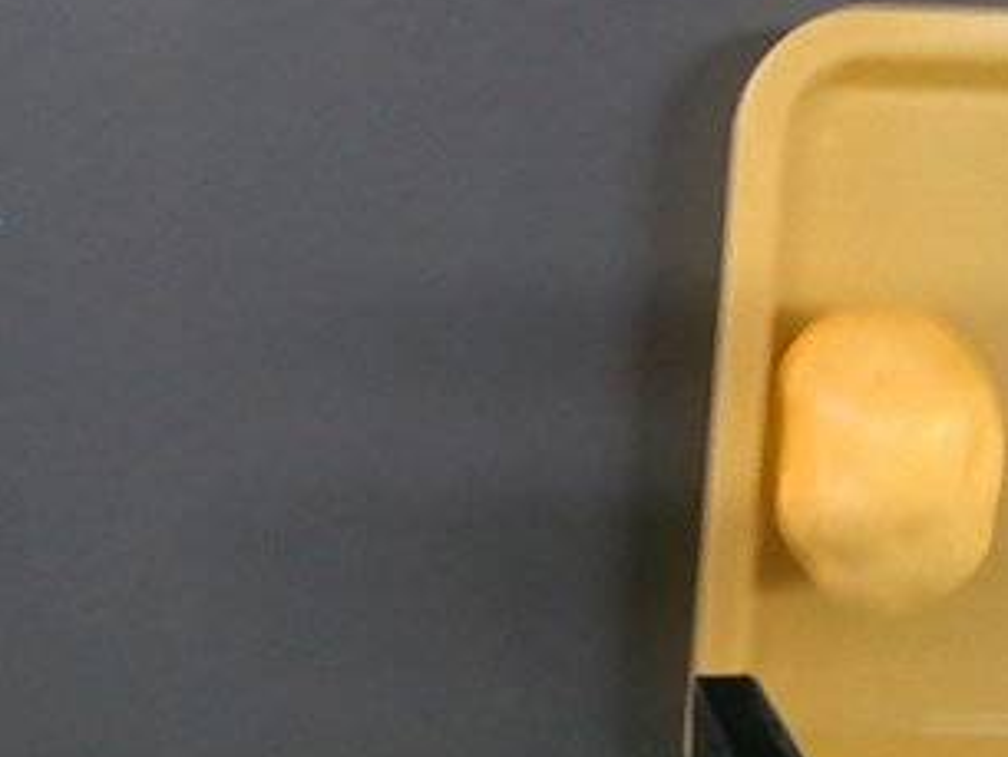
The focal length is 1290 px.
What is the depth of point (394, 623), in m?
0.433
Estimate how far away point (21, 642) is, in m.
0.434
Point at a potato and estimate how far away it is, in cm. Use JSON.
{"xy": [890, 414], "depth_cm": 36.6}
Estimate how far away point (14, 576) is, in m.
0.430
